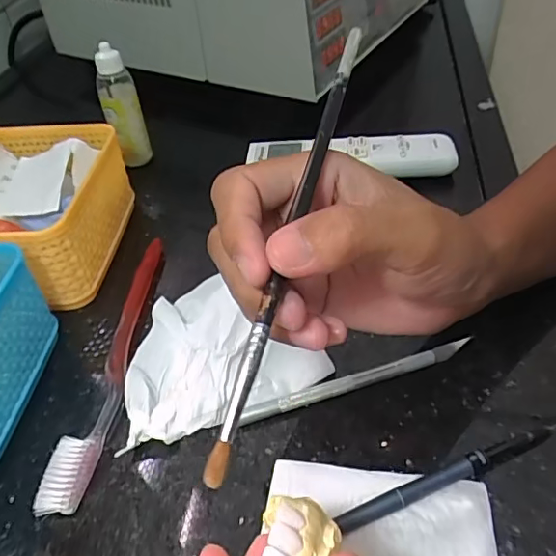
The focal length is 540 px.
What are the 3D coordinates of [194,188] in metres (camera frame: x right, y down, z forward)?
(-0.103, -0.110, 0.661)

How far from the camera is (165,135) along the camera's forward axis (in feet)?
2.12

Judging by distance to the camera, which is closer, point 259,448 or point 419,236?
point 419,236

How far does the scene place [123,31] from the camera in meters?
0.58

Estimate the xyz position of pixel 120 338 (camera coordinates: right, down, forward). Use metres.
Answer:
(-0.092, 0.035, 0.312)

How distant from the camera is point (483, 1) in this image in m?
0.95

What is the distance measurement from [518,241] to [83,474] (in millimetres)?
232

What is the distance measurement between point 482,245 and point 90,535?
0.21 metres

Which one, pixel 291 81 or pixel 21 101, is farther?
pixel 21 101

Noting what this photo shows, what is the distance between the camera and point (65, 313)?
34.2 centimetres

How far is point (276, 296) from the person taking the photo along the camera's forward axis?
0.18 m

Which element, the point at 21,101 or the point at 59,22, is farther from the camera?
the point at 21,101

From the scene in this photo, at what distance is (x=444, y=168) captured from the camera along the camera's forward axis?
0.45 m

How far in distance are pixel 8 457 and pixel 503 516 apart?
0.783ft

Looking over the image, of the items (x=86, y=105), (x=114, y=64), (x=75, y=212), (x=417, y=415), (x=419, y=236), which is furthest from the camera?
(x=86, y=105)

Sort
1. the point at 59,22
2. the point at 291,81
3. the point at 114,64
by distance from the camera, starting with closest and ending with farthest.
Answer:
the point at 114,64, the point at 291,81, the point at 59,22

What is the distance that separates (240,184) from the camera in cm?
19.2

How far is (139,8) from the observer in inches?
21.46

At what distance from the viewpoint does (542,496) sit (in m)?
0.24

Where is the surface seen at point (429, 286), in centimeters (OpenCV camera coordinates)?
(5.7, 0.3, 20.4)

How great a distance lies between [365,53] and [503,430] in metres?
0.46

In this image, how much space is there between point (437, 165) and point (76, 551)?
0.37 metres

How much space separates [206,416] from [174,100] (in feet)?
1.45
